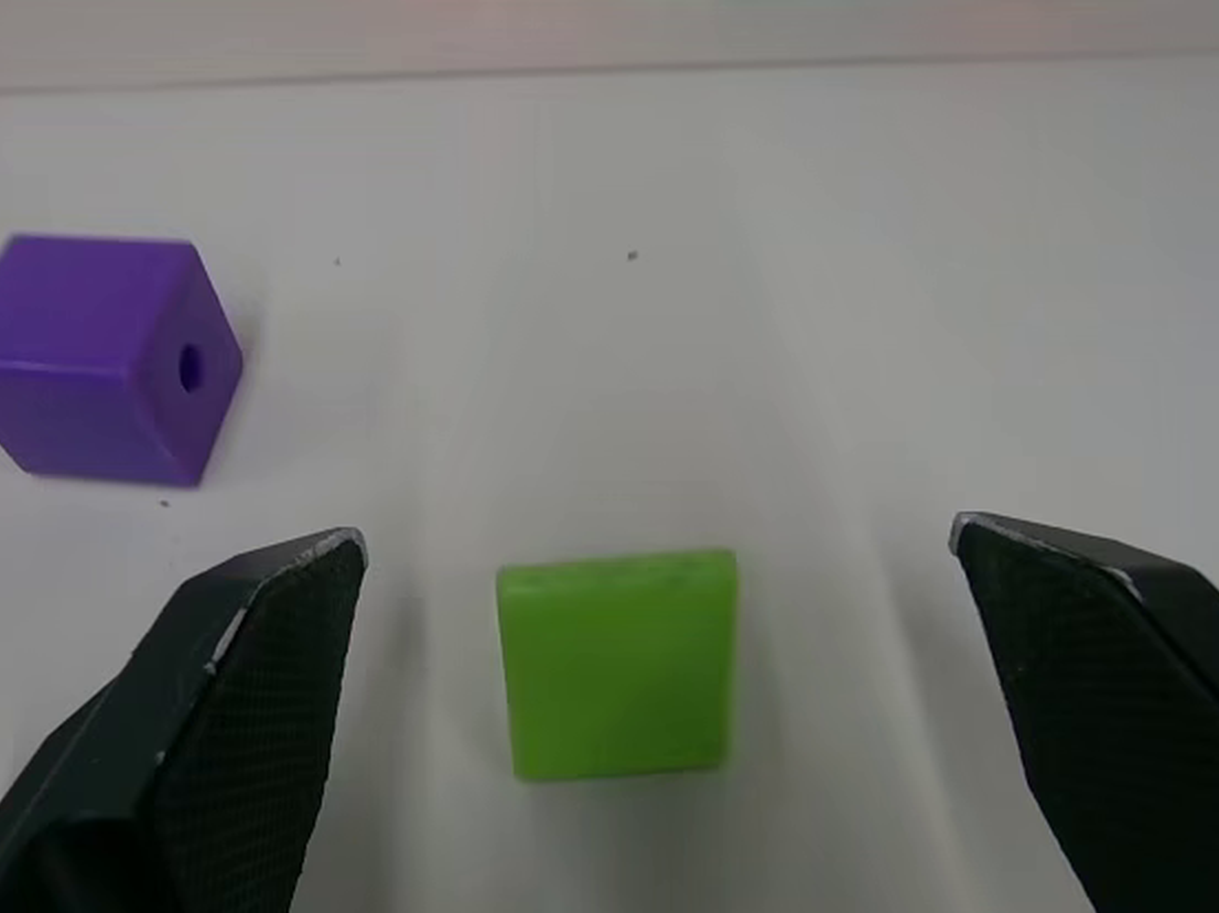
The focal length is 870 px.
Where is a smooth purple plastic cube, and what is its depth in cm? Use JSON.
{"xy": [89, 349], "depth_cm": 12.0}
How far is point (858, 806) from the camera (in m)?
0.111
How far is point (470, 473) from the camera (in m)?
0.143
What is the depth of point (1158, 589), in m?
0.070
